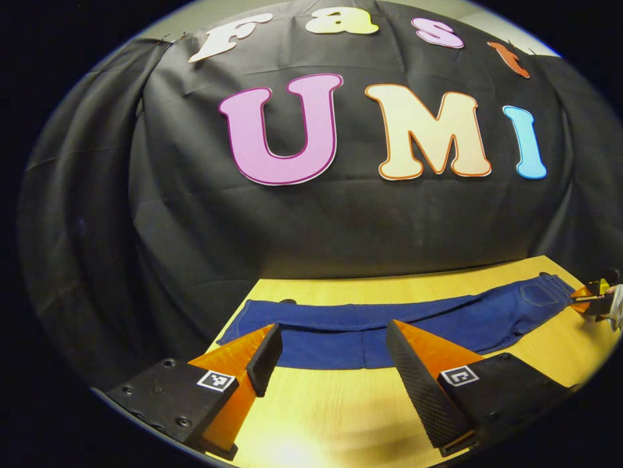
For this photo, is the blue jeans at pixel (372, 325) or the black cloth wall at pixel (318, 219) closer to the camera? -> the blue jeans
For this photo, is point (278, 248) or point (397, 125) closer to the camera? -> point (397, 125)
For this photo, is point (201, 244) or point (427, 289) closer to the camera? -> point (427, 289)
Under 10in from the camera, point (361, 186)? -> nope
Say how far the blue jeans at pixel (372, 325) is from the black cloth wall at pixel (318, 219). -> 11.7in
